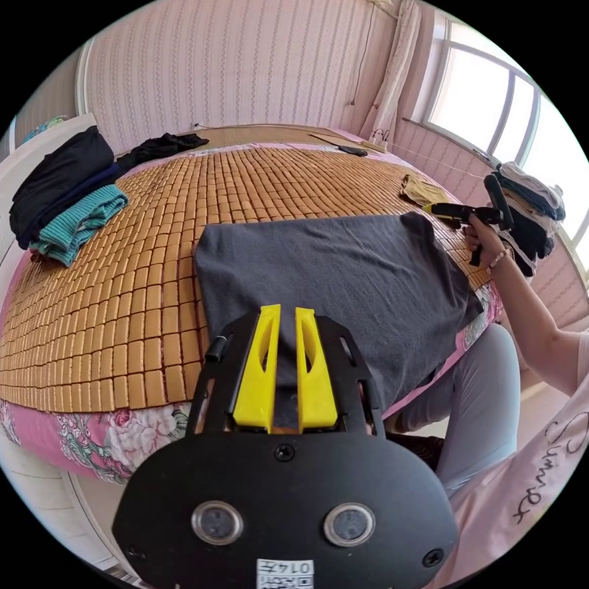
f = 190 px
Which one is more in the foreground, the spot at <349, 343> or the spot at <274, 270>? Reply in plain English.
The spot at <349, 343> sits closer.
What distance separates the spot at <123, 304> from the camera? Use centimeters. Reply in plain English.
That's 18.9 cm.
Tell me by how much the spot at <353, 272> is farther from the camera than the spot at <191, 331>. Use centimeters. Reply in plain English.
7.6 cm farther.
